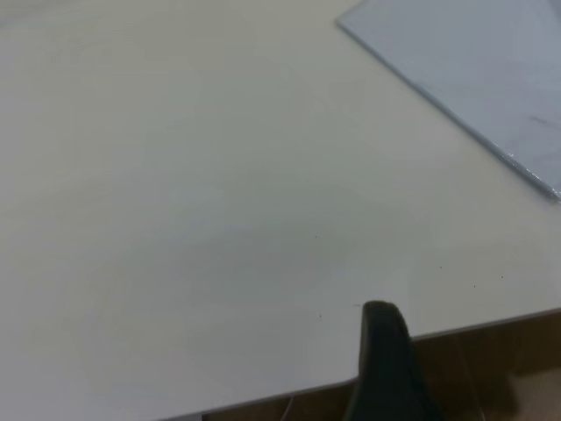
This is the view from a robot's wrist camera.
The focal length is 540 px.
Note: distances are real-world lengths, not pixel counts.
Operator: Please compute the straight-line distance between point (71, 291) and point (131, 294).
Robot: 55 millimeters
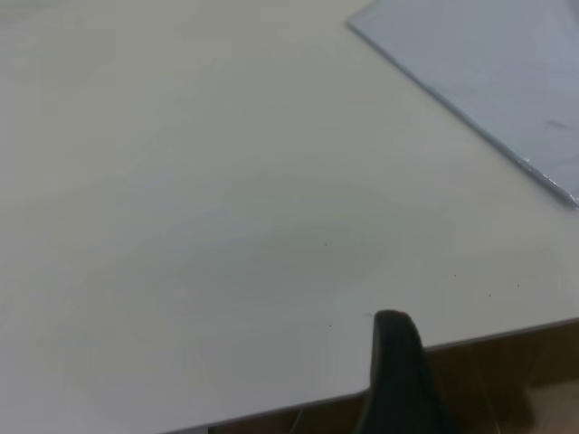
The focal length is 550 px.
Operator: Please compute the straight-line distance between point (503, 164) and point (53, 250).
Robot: 430 millimeters
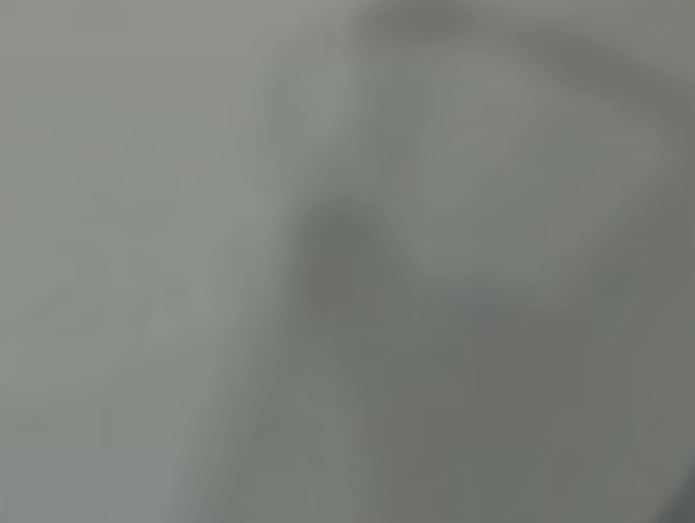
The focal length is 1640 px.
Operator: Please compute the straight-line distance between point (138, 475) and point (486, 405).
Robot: 42 millimeters
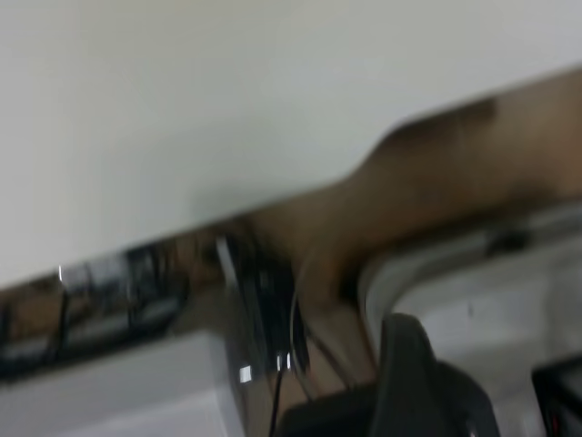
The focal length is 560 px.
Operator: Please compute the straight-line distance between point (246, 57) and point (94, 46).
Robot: 105 millimeters
